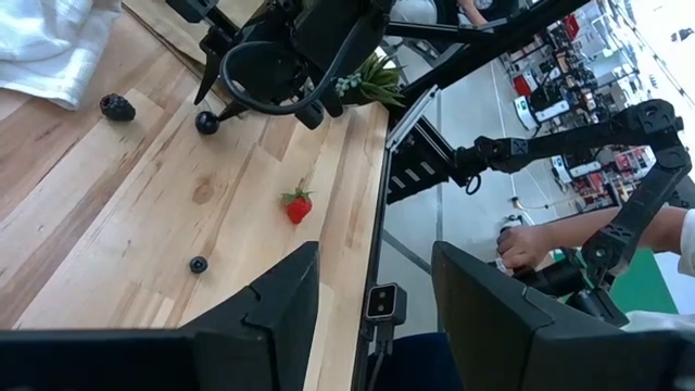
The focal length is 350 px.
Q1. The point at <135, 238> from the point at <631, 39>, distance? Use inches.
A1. Approx. 231.5in.

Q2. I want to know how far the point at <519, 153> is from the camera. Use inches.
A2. Approx. 30.4in.

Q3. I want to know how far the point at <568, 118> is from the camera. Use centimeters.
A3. Approx. 484.6cm.

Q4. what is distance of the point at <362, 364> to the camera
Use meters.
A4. Approx. 0.438m.

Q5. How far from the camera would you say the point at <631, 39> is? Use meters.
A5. Approx. 4.374m.

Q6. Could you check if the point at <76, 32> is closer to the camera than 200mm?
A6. No.

